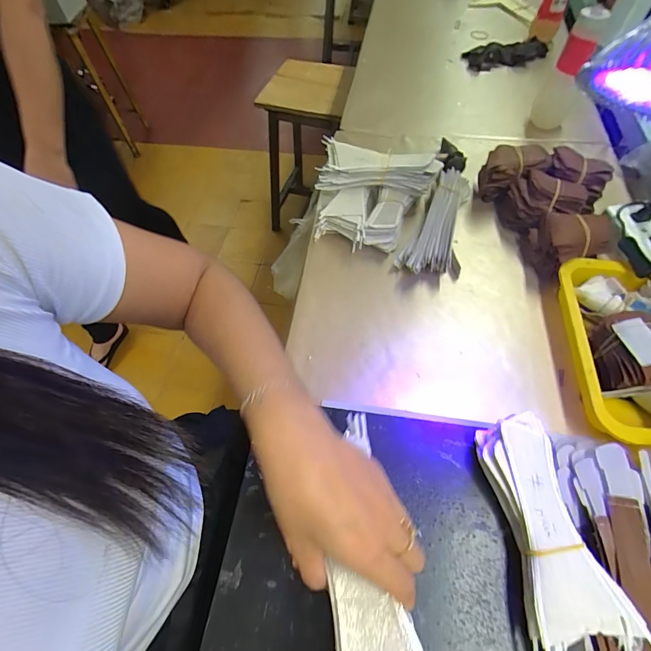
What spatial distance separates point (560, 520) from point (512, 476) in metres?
0.05

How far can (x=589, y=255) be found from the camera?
1.660ft

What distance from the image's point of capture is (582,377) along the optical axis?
1.363 ft

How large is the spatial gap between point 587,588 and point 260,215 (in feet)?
5.49

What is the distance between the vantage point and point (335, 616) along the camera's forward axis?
215 millimetres

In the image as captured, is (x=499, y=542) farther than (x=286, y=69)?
No

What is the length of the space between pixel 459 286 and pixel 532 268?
11.6cm

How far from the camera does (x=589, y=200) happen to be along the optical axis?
571mm

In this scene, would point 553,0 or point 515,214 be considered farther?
point 553,0

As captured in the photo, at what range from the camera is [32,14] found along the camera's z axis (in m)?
0.59

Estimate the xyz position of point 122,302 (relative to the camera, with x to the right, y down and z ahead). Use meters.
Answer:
(-0.167, -0.018, 0.297)

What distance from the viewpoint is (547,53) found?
3.052ft

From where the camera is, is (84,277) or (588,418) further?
(588,418)

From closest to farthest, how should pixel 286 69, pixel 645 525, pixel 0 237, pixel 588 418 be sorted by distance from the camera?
pixel 0 237, pixel 645 525, pixel 588 418, pixel 286 69

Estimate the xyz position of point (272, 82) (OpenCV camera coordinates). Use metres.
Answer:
(-0.179, -0.823, 1.280)

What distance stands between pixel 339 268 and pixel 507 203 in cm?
28.3

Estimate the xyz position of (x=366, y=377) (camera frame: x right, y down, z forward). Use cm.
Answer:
(5.3, 6.6, 45.3)

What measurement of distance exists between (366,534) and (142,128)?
8.130 feet

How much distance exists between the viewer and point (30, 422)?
0.17 m

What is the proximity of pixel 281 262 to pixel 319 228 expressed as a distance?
0.17 meters

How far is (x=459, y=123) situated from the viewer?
789mm

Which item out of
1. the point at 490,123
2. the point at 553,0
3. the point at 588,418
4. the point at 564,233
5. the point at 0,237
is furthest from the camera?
the point at 553,0

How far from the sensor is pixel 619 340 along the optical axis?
41.1 cm
